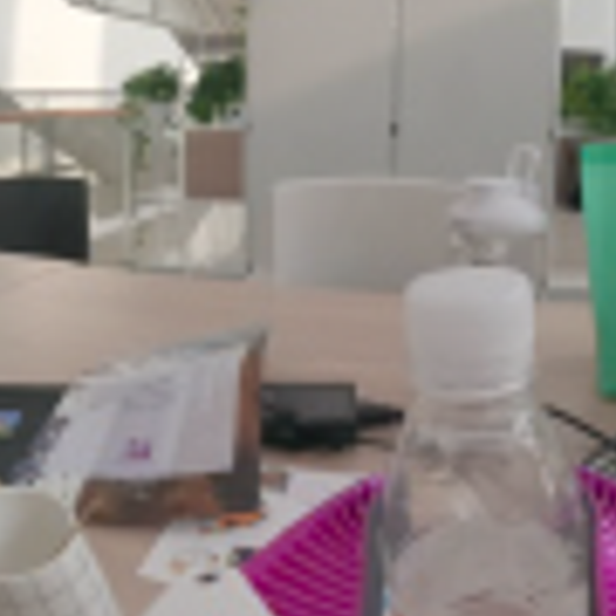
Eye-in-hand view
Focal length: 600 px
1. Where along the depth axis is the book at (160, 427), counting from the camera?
46.9cm
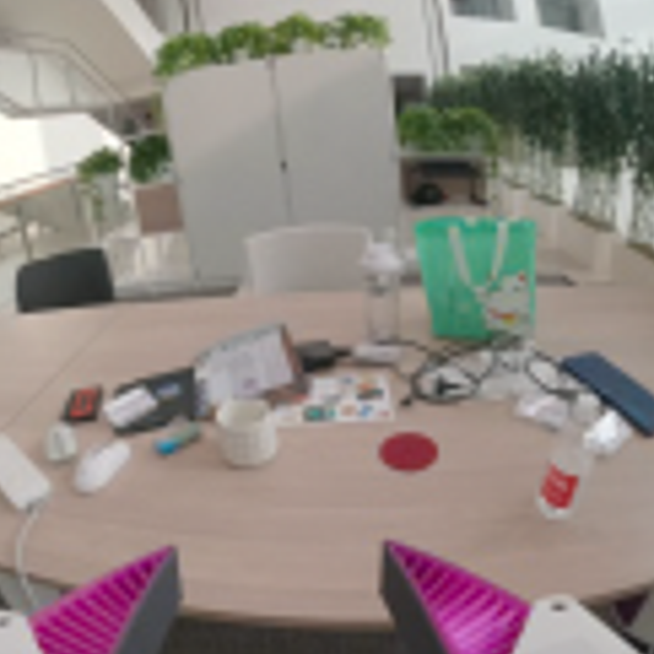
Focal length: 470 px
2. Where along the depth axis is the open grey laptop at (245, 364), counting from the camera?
92.4cm
